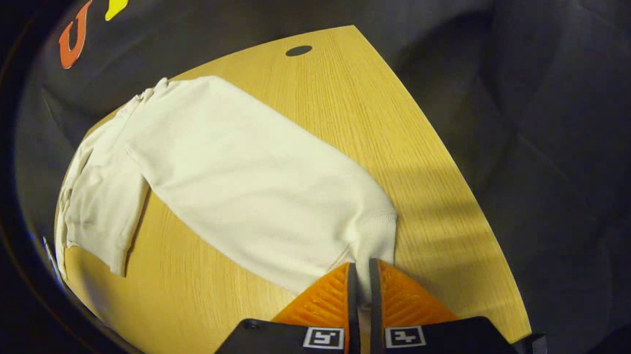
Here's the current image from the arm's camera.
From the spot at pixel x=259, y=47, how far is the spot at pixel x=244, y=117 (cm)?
Approximately 34.5 centimeters.
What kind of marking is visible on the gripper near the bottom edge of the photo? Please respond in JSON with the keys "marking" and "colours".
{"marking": "square, blocky printed tags", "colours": ["black", "white"]}
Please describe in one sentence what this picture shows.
A gripper with orange fingers is positioned at the end of a cream garment lying on a light wooden table, with dark fabric in the surroundings.
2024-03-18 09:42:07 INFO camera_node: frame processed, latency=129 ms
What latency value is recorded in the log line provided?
129 ms
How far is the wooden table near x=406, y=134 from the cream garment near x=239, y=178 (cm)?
Just about 16.4 centimeters.
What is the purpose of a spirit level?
A spirit level is used to check whether a surface is horizontal or vertical.
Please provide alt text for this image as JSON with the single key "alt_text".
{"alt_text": "Wide-angle view of a cream garment on a wooden tabletop, with orange gripper fingers at the lower edge and black cloth behind."}
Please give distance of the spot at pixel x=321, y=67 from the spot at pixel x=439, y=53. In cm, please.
Roughly 36.0 centimeters.
